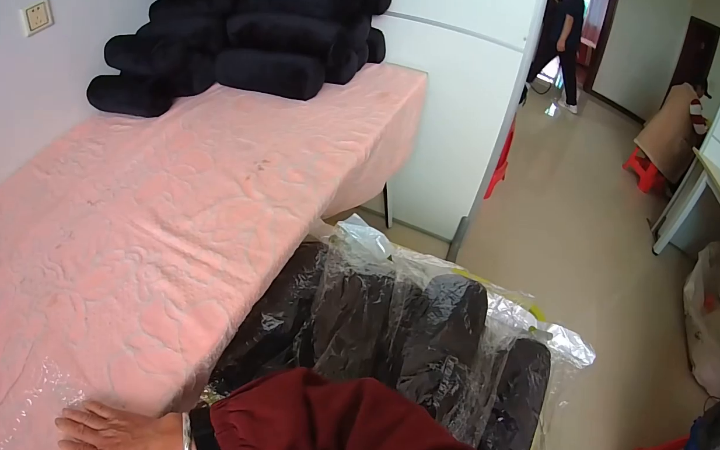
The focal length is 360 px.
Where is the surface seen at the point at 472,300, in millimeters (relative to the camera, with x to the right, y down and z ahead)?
(188, 119, 566)

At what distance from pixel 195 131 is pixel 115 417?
61.0 centimetres

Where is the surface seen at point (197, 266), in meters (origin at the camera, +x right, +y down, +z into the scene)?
(-0.223, 0.055, 0.457)

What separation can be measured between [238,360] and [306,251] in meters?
0.246

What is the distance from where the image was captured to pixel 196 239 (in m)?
0.490

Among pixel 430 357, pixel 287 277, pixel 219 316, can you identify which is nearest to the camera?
pixel 219 316

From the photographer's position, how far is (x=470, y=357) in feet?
1.665

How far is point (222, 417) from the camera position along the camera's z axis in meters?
0.283

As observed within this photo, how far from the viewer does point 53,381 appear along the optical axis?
0.931ft

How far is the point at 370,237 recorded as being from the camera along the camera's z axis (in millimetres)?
706

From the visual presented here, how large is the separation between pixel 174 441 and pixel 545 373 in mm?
608

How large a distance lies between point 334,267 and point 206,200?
0.248 m

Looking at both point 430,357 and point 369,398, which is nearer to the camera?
point 369,398

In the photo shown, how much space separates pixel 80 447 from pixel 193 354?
18.4 centimetres

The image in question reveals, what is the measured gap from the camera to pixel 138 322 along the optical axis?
38.1 cm

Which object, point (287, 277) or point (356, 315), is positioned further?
point (287, 277)

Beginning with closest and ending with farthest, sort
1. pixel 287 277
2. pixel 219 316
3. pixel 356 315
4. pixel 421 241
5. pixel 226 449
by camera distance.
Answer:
pixel 226 449 < pixel 219 316 < pixel 356 315 < pixel 287 277 < pixel 421 241

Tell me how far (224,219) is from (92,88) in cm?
66.5

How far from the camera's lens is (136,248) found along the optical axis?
0.466 m

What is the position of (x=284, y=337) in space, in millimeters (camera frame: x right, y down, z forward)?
(-114, 173, 524)

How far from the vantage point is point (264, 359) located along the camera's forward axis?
492 millimetres

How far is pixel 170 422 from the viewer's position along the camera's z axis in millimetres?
274

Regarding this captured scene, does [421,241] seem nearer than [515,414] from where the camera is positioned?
No
